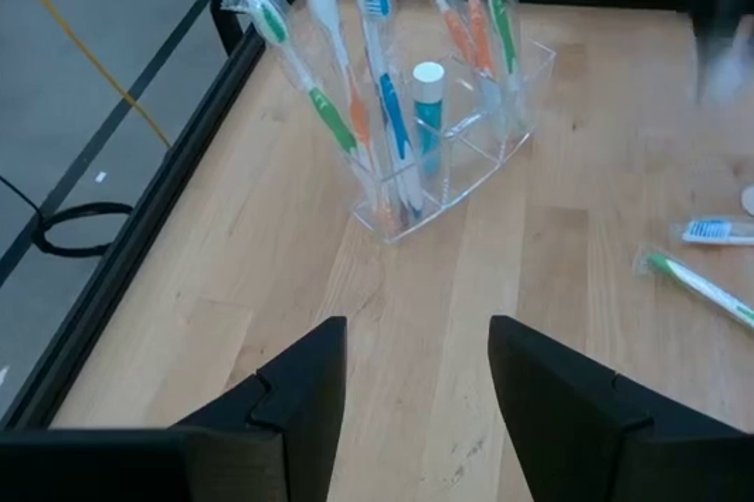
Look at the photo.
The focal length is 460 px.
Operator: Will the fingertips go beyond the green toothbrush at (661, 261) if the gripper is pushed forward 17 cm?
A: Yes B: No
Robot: B
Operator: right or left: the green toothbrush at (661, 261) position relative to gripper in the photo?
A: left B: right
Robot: B
